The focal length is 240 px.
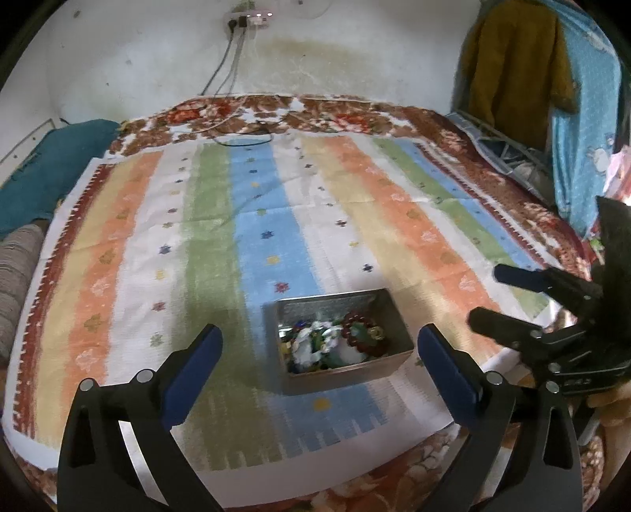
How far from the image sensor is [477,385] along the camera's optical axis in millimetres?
61

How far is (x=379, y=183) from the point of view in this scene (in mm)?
595

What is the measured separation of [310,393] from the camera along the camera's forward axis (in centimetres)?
24.8

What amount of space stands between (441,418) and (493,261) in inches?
15.76

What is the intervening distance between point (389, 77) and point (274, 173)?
2.931ft

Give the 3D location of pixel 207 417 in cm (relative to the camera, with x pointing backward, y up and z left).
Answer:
(-20.4, -17.3, 12.4)

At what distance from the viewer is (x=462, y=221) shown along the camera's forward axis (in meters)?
0.549

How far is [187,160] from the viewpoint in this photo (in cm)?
56.2

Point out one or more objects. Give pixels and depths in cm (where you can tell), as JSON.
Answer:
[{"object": "open silver metal tin", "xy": [389, 307], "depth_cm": 28.5}, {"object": "floral blanket", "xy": [276, 114], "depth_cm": 80.6}, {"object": "dark red bead bracelet", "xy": [357, 318]}]

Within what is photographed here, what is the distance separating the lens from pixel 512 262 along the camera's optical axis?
0.473 meters

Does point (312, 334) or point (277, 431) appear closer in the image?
point (277, 431)

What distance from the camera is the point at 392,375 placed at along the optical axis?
272mm

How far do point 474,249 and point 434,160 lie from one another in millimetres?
517

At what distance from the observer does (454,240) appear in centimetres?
48.7

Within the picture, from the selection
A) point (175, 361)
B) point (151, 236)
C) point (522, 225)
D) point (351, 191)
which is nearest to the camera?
point (175, 361)

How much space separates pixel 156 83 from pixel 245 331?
1.044m

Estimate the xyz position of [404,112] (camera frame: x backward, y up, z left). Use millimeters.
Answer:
(-987, 728, -418)

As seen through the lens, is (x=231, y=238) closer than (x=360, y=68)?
Yes
